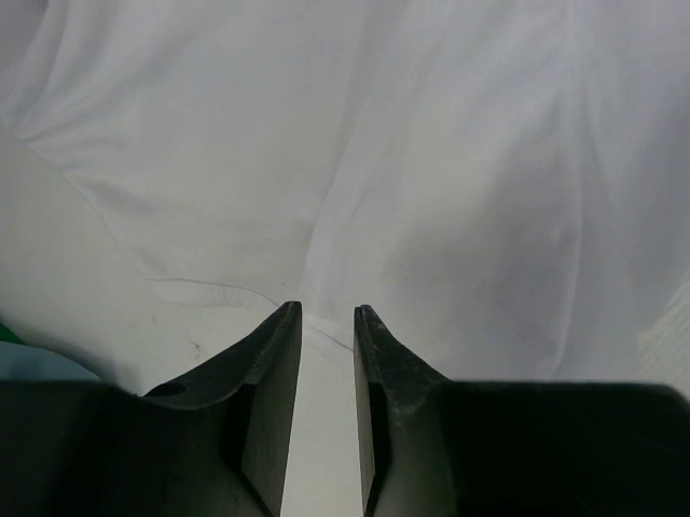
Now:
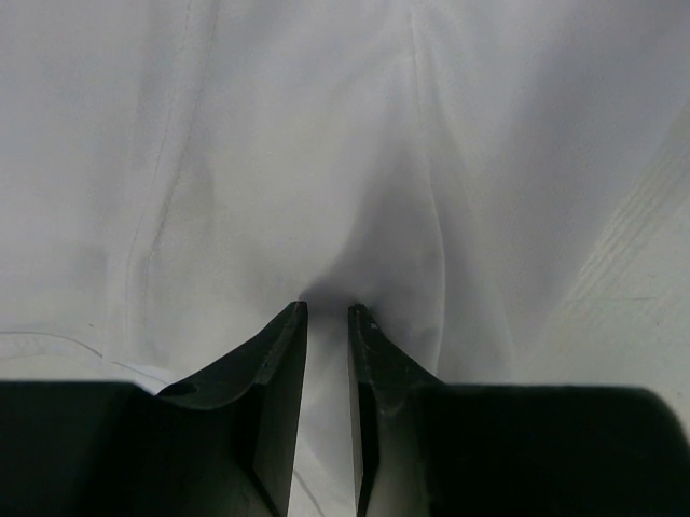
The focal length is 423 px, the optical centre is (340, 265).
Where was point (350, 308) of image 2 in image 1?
moved
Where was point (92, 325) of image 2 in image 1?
[284, 284]
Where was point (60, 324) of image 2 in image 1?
[259, 282]
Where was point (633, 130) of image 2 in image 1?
out of view
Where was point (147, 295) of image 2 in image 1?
[334, 262]
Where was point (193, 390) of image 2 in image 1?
on the gripper
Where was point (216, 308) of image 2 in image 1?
[388, 276]
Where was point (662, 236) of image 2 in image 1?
out of view
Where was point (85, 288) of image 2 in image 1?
[287, 254]
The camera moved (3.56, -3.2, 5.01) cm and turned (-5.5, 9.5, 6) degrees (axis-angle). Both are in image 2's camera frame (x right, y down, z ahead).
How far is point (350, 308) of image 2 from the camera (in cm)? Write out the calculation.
Same point in image 1: it moved, so can't triangulate
Depth: about 14.2 cm
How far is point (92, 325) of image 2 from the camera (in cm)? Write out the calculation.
Same point in image 1: (284, 284)
Lens distortion: small
Corrected for the turn = (284, 284) rotated by (5.5, -9.5, -6) degrees = (211, 253)
Shift in x = 211 - 92 = 119 px
Pixels from centre = 211 - 340 = -129 px
Depth = (focal length * move right - pixels from centre * move ahead) / shift = (423 * 3.56 - (-129) * 5.01) / 119 = (1505.88 - (-646.29)) / 119 = 2152.17 / 119 = 18.1 cm
